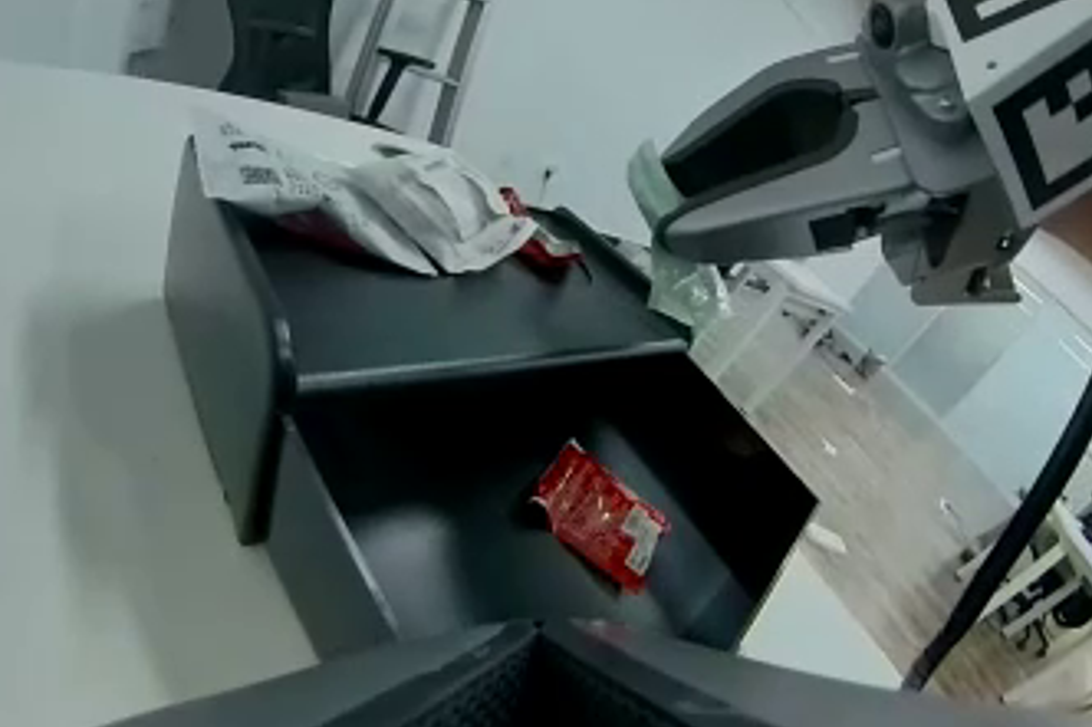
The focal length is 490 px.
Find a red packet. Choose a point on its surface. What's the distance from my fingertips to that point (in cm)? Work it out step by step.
Where the fingertips would meet: at (570, 609), depth ~ 11.0 cm
Red packet: at (600, 514), depth ~ 22.9 cm
Ahead = object depth - fingertip depth = 22.9 - 11.0 = 11.9 cm
Right of the fingertips ~ 2.2 cm
Down from the fingertips ~ 1.0 cm
Total distance = sqrt(ahead**2 + right**2 + down**2) = sqrt(11.9**2 + 2.2**2 + 1.0**2) = 12.1 cm
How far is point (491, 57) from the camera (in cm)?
218.5
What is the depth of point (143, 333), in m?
0.190
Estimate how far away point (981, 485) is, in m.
4.067
